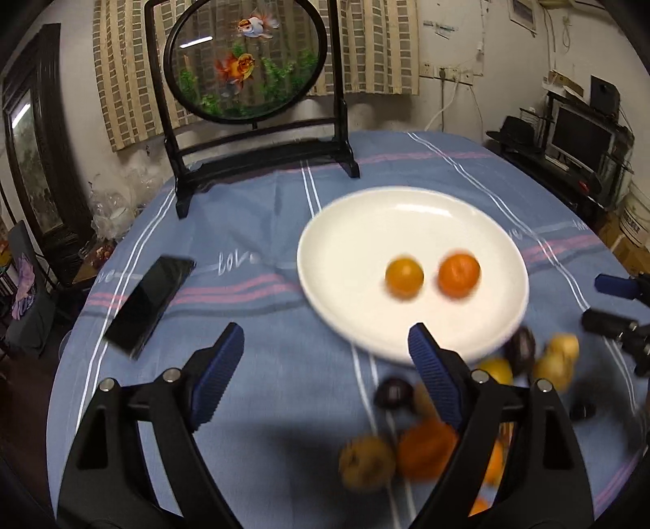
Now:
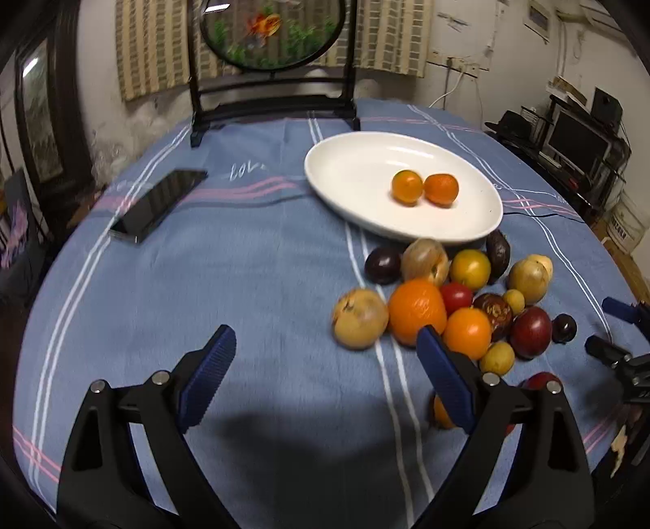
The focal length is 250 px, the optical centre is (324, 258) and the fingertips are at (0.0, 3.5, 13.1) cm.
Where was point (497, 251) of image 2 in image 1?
[521, 353]
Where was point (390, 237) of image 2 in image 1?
[400, 361]
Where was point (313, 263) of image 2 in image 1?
[316, 397]
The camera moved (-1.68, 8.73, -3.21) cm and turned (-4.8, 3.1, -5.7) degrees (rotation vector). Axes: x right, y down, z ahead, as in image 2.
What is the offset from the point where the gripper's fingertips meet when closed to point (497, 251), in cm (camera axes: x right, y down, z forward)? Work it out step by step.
In image 1: (521, 353)
Lens distortion: too large to triangulate
Estimated depth ≈ 19.0 cm
Right of the camera ≈ 15.9 cm
Down from the camera ≈ -0.6 cm
Offset = (right, down, depth) - fingertips = (15.9, -0.6, 19.0) - (0.0, 3.5, 13.1) = (15.9, -4.1, 5.9) cm
Would the fingertips close on that exact spot? no
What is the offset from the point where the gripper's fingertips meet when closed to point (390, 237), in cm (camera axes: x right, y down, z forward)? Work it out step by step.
In image 1: (400, 361)
Lens distortion: too large to triangulate
Estimated depth ≈ 21.9 cm
Right of the camera = (x - centre x) · depth / focal length = (390 - 324) · 21.9 / 250 = 5.8 cm
Down from the camera = (y - centre y) · depth / focal length = (237 - 258) · 21.9 / 250 = -1.8 cm
Offset = (right, down, depth) - fingertips = (5.8, -1.8, 21.9) - (0.0, 3.5, 13.1) = (5.8, -5.3, 8.8) cm
Would the fingertips close on that exact spot? no
